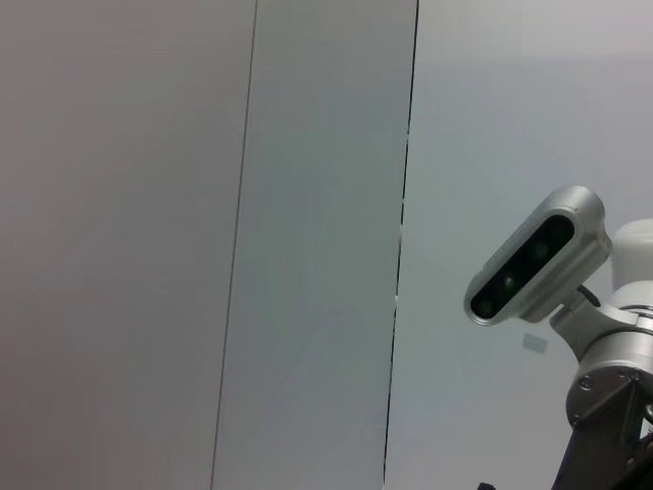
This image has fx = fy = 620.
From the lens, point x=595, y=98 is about 0.829m away.
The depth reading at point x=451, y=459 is 0.861m.
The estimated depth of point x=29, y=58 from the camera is 0.425m.
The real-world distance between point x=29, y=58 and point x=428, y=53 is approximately 0.637m.
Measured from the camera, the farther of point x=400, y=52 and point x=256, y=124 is point x=400, y=52.
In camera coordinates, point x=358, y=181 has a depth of 0.799m.
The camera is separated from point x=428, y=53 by 0.927m.
